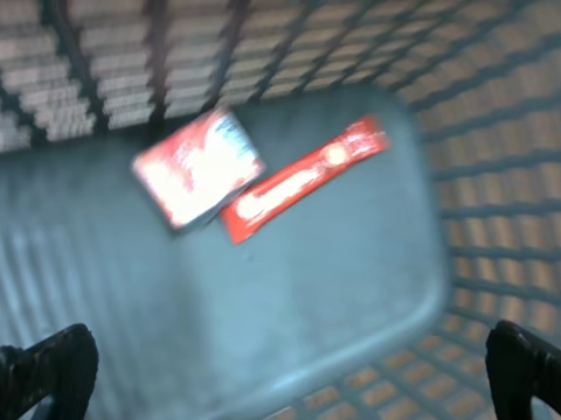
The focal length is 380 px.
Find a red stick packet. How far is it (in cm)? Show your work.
Pixel: (264, 200)
Opposite edges: (293, 163), (311, 192)
Size in the image = sqrt((311 - 293)**2 + (192 - 163)**2) = 34 px
Physical size ~ 2.7 cm
Distance from the camera = focal length * physical size / size in the image = 380 * 2.7 / 34 = 30.2 cm
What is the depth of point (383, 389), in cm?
26.9
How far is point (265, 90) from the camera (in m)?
0.27
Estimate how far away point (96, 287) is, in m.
0.26
